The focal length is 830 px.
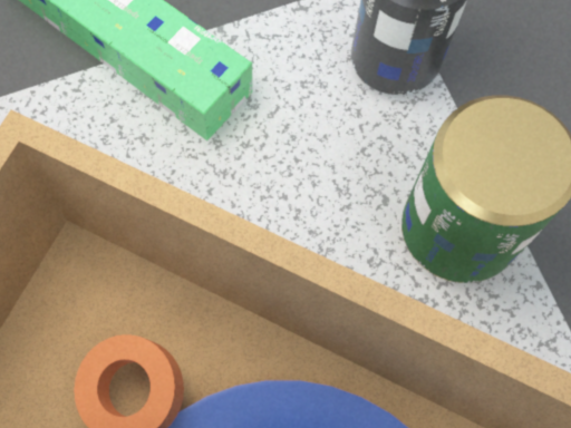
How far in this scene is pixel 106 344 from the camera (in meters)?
0.464

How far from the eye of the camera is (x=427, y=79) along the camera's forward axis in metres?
0.559

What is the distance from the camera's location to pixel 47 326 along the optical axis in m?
0.504

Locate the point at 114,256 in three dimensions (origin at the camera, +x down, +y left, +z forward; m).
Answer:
(0.027, 0.110, 0.522)

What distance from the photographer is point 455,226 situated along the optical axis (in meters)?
0.451

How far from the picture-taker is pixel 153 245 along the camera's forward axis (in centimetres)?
48.2

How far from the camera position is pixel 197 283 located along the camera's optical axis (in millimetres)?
512

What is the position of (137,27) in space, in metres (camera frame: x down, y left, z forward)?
(-0.123, 0.098, 0.542)

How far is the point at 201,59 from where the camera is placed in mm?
534

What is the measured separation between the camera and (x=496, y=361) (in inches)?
15.26

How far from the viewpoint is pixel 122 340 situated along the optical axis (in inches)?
18.24
